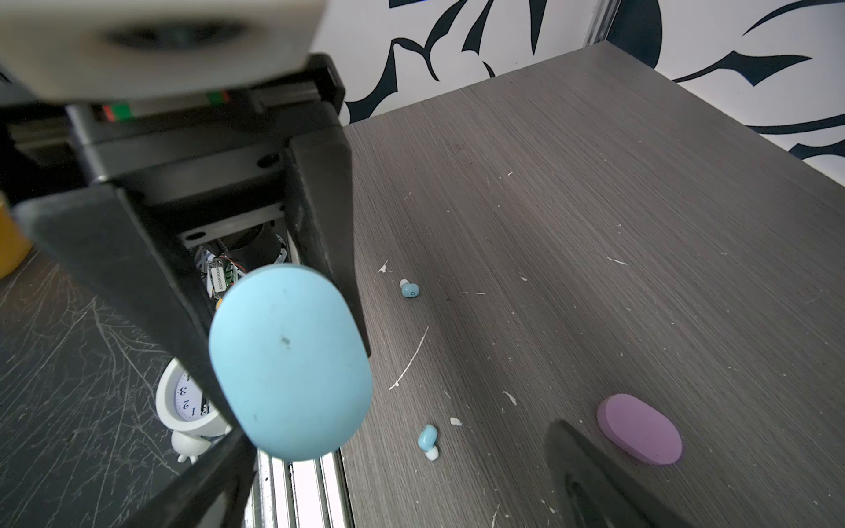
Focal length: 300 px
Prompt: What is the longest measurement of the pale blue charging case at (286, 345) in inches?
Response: 2.4 inches.

